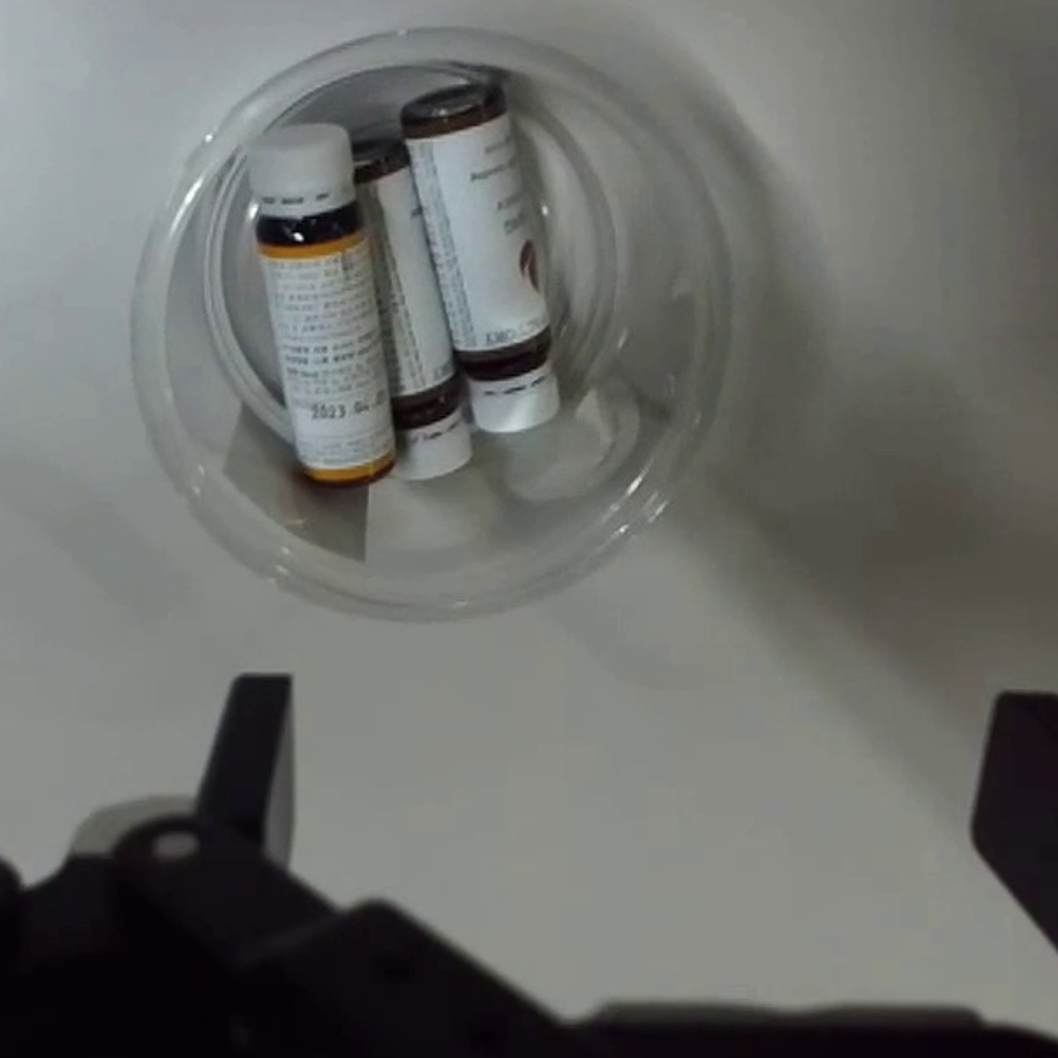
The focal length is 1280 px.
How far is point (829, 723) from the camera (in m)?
0.39
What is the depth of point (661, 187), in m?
0.31
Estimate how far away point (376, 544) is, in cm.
32.7
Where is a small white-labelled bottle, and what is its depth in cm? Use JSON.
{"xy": [417, 336], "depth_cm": 30.0}
